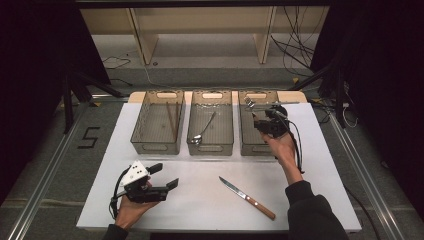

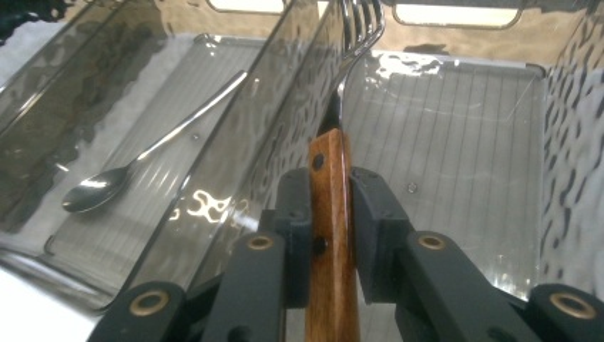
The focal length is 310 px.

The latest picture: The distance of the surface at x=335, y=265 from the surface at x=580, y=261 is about 131 millimeters.
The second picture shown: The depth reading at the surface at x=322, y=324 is 75 millimeters.
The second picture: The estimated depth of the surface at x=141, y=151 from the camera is 272 millimeters.
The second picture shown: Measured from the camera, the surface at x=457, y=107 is 234 millimeters away.
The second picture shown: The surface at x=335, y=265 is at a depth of 77 millimeters.
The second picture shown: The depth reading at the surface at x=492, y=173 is 205 millimeters.
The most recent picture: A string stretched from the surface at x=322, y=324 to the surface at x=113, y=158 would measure 269 millimeters.
